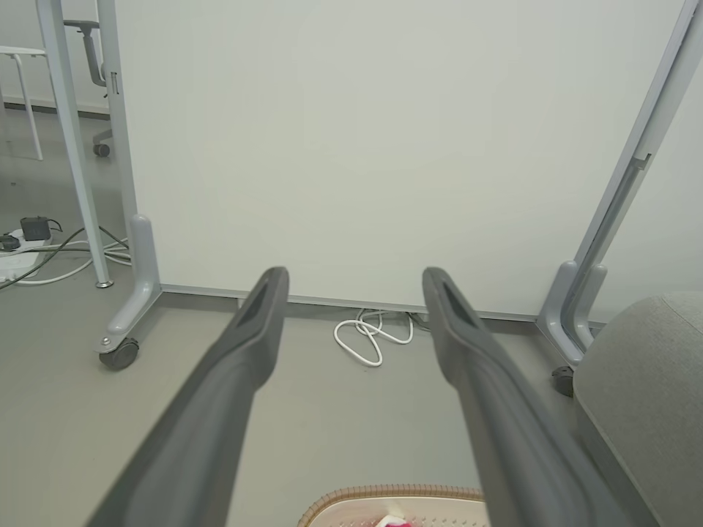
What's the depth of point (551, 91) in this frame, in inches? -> ~24.6 inches
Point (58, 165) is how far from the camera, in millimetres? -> ~1644 millimetres
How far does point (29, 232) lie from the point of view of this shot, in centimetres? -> ~100.6 centimetres
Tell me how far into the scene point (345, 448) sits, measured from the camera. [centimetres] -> ~61.1 centimetres
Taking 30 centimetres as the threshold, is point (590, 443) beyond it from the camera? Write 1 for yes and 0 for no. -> 1
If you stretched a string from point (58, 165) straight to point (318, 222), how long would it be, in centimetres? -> ~160.1 centimetres
